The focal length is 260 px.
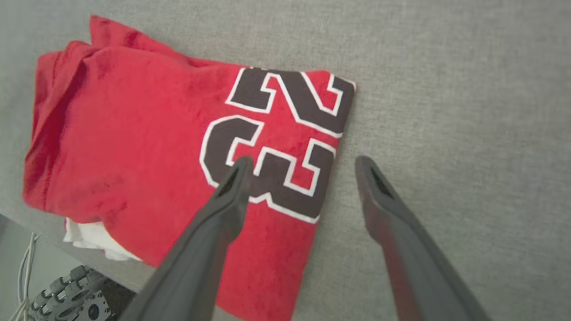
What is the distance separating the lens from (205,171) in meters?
0.150

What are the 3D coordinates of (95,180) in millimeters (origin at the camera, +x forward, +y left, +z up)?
(179, 129, -14)

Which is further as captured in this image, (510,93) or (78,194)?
(78,194)

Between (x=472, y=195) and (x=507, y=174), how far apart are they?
2.2cm

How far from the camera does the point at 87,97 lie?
182 mm

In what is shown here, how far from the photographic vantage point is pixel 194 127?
0.515 feet

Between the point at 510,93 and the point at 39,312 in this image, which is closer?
the point at 510,93

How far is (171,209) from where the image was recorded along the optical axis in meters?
0.168

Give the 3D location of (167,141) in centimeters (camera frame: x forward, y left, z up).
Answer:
(16.2, 7.3, 1.2)

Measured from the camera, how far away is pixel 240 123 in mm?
149

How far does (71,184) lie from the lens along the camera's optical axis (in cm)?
18.6

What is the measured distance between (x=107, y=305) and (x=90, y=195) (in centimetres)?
36.6

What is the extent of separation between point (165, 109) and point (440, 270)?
0.164 m

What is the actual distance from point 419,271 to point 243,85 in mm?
134

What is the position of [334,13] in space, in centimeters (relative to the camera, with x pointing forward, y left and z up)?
(17.8, -3.5, 10.7)

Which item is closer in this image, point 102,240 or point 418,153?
point 418,153

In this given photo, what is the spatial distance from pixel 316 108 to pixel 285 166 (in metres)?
0.039

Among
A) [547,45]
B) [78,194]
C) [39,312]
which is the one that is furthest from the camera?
[39,312]

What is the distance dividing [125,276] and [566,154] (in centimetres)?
31.4

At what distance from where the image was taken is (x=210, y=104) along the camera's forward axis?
0.158 meters

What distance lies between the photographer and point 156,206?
0.171 meters

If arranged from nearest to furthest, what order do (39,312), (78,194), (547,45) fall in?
(547,45) < (78,194) < (39,312)

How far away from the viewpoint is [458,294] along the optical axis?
0.188 feet
